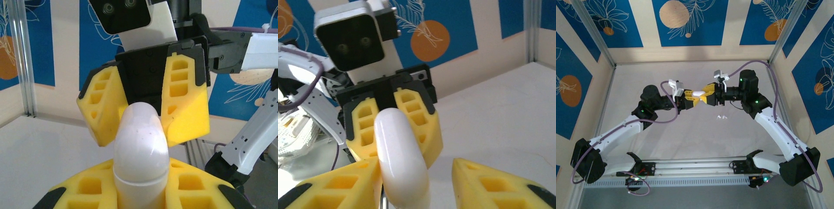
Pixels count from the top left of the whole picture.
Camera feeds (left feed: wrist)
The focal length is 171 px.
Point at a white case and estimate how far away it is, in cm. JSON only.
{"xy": [139, 148], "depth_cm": 5.8}
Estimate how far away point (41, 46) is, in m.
0.686
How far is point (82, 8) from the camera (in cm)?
61.3
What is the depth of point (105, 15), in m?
0.130
